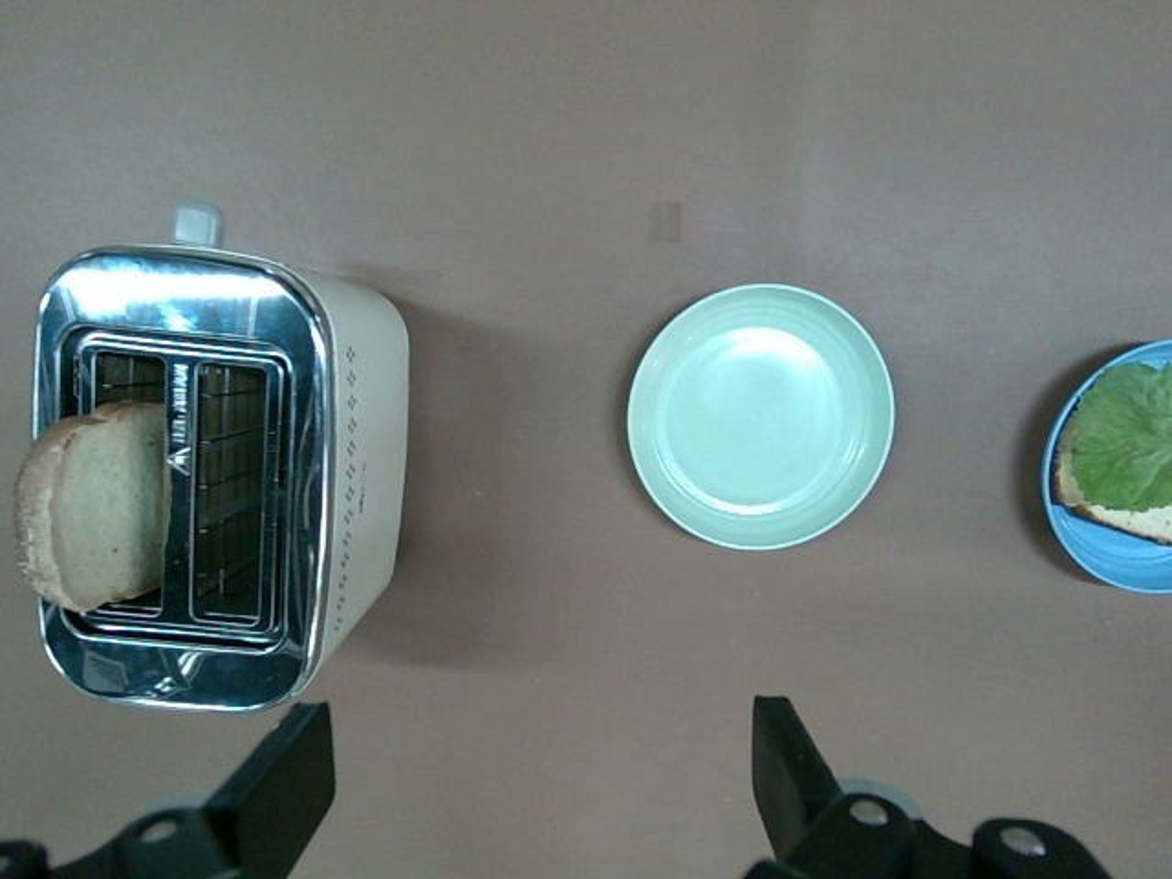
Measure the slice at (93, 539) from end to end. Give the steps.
Physical size ≈ 9.7 cm
Edge pixels: (93, 414), (93, 608)
Size in pixels = 608 - 414 = 194 px
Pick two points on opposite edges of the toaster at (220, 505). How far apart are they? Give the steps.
Physical size ≈ 27.8 cm
Edge pixels: (220, 220), (220, 709)
Size in pixels = 709 - 220 = 489 px
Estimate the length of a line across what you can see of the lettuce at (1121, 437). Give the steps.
Physical size ≈ 10.6 cm
Edge pixels: (1121, 365), (1121, 508)
Size in pixels = 508 - 365 = 143 px
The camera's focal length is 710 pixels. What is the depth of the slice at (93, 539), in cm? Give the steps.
Distance = focal length * physical size / size in pixels = 710 * 9.7 / 194 = 35.5 cm
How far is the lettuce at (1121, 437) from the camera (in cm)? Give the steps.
Distance = focal length * physical size / size in pixels = 710 * 10.6 / 143 = 52.6 cm
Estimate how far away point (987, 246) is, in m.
0.534
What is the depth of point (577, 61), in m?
0.510
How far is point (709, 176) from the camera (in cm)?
52.3
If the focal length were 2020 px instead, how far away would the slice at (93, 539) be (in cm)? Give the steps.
Distance = focal length * physical size / size in pixels = 2020 * 9.7 / 194 = 101.0 cm
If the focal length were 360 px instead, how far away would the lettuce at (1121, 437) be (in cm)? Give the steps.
Distance = focal length * physical size / size in pixels = 360 * 10.6 / 143 = 26.7 cm
